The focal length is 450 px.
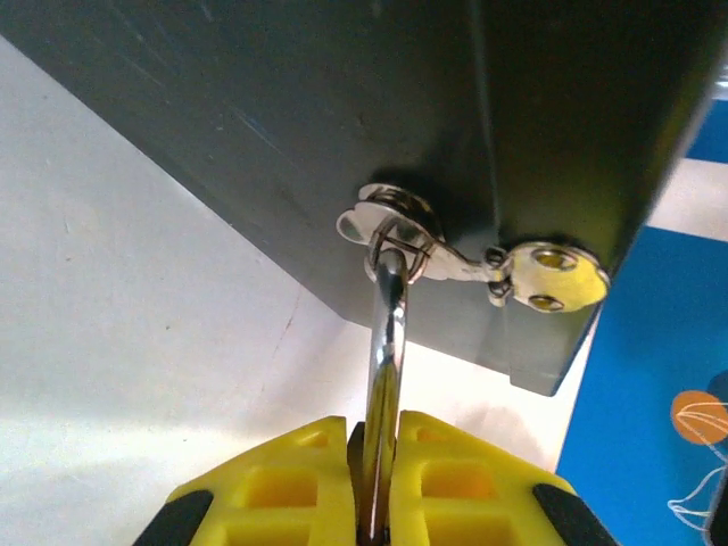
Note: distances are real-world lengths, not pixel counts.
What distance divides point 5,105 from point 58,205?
0.055 ft

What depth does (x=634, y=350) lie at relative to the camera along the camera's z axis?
1.870 feet

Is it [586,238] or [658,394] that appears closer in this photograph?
[586,238]

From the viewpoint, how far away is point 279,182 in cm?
8.5

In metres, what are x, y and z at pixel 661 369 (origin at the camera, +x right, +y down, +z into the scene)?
(0.372, 0.121, 0.554)

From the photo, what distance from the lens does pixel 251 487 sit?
6.5cm

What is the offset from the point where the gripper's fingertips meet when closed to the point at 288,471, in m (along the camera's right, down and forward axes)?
(-0.014, -0.004, -0.024)

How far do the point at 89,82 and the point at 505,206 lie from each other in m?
0.067

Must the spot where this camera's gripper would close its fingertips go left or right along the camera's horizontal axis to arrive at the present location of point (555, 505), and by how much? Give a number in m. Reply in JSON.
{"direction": "right", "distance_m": 0.023}

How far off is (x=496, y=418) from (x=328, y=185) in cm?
59.3

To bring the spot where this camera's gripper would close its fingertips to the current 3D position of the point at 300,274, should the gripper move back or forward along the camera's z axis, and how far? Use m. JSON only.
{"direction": "forward", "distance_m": 0.046}

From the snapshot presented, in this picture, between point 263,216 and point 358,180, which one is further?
point 263,216

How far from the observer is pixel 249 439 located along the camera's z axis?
148mm

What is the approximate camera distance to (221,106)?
68 millimetres

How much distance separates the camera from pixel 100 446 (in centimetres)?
9.6

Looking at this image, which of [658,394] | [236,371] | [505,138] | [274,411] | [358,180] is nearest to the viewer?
[505,138]

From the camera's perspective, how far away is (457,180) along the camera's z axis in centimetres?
6.4

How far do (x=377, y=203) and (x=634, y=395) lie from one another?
2.007 ft

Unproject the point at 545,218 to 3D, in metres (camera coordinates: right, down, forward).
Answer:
(0.026, -0.008, 0.065)

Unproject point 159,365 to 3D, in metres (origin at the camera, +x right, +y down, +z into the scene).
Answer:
(-0.048, 0.022, 0.105)

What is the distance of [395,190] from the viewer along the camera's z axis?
0.071m

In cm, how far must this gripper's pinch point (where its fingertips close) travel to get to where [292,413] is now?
8.3

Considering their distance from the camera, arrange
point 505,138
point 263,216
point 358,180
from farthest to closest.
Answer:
point 263,216
point 358,180
point 505,138

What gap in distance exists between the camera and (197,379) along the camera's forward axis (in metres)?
0.118

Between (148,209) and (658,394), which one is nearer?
(148,209)

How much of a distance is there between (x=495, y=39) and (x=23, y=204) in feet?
0.243

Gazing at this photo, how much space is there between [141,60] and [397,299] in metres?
0.051
